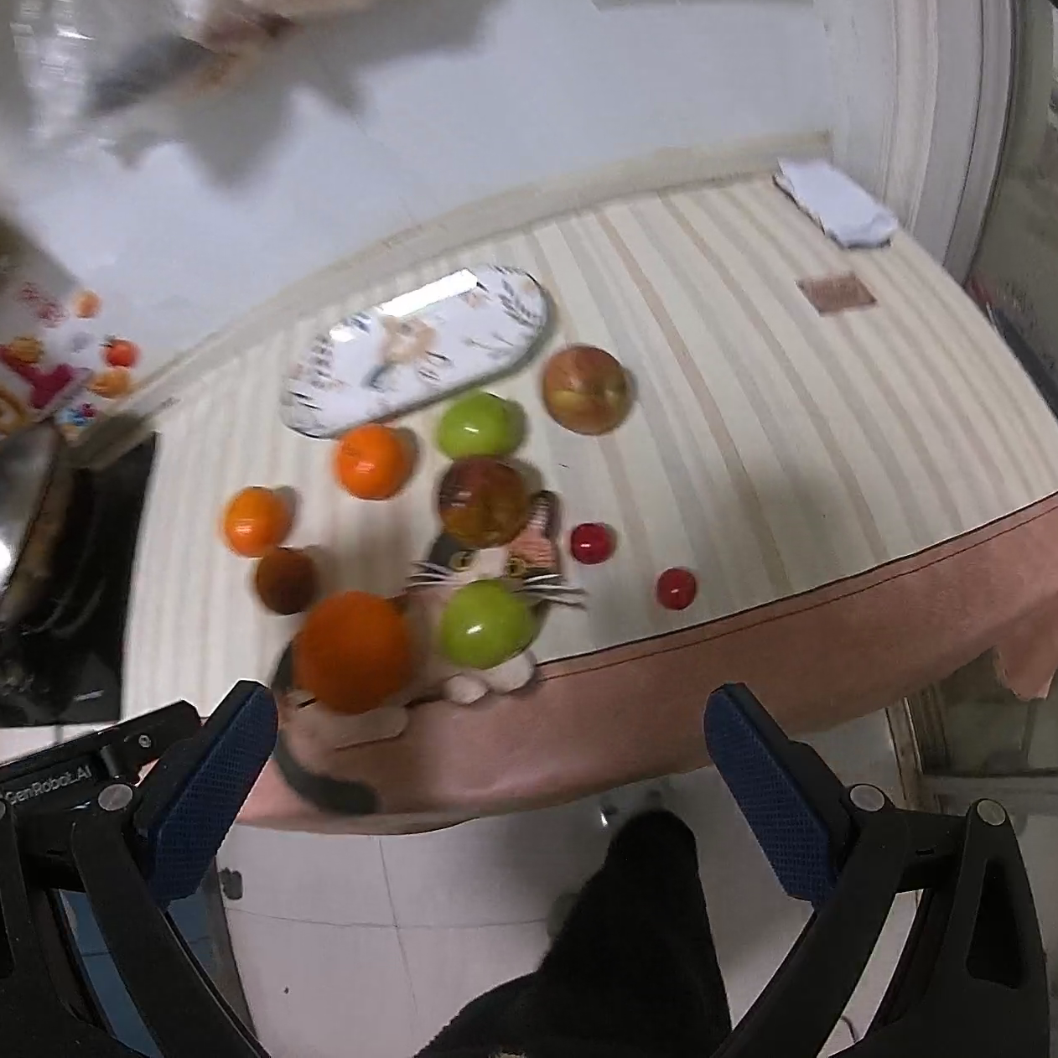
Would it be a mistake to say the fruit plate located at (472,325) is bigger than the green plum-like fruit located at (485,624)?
no
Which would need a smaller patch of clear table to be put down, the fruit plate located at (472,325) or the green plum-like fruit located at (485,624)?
the green plum-like fruit
